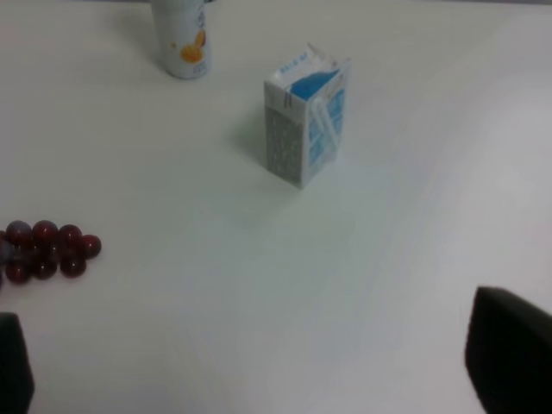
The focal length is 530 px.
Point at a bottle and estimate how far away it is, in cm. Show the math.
Position in the image: (178, 19)
Edge pixels: (159, 41), (206, 34)
Apparent span = sqrt((206 - 159)**2 + (41 - 34)**2) = 48 px
Physical span ~ 4.6 cm
Depth = focal length * physical span / apparent span = 530 * 4.6 / 48 = 50.8 cm
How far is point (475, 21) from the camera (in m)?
0.583
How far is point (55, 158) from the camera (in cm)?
47.9
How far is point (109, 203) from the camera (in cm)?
44.9
